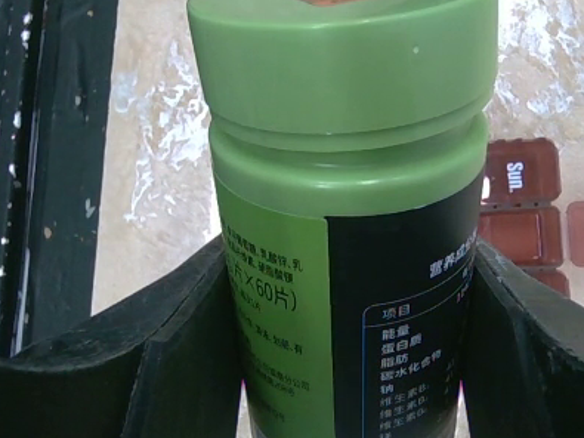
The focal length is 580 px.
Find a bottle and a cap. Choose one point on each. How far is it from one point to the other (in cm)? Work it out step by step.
Bottle: at (345, 65), depth ≈ 7.5 cm
Cap: at (365, 42), depth ≈ 7.4 cm
Offset in the image plane ≈ 0.4 cm
Depth offset = 7.5 − 7.4 = 0.1 cm
Total distance = √(offset in the image plane² + depth offset²) = √(0.4² + 0.1²) = 0.4 cm
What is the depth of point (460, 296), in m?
0.108
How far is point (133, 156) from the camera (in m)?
0.276
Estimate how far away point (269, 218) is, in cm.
8.9
